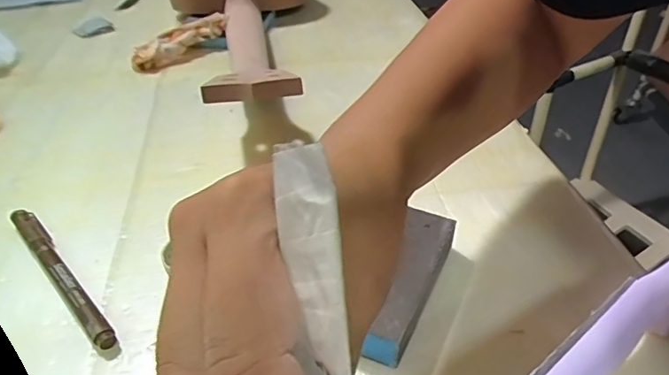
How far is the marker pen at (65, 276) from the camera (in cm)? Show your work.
Edges: (17, 210), (111, 349)
Real span across the view ≈ 9.9 cm
Span in pixels = √((111 - 17)² + (349 - 210)²) = 168 px
Focal length ≈ 500 px
Depth = focal length × real span / span in pixels = 500 × 9.9 / 168 = 29.5 cm
